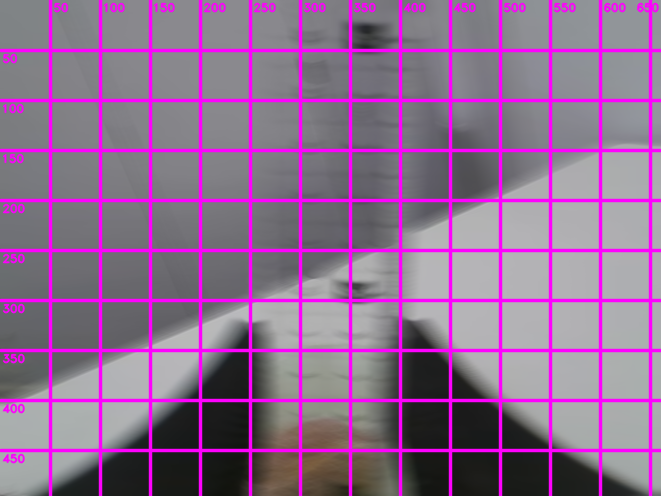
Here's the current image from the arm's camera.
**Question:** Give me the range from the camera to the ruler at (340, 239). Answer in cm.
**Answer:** 10.6 centimetres

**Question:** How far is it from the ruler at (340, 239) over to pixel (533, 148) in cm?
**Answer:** 115.2 centimetres

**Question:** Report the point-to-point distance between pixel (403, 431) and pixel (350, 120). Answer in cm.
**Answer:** 6.1 centimetres

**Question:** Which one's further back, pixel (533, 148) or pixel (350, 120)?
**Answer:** Pixel (533, 148)

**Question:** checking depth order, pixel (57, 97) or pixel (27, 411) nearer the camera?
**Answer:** Pixel (27, 411)

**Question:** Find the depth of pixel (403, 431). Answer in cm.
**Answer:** 9.7 centimetres

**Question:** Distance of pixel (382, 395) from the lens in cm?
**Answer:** 11.1 centimetres

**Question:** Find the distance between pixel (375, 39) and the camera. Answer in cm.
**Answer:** 9.8 centimetres

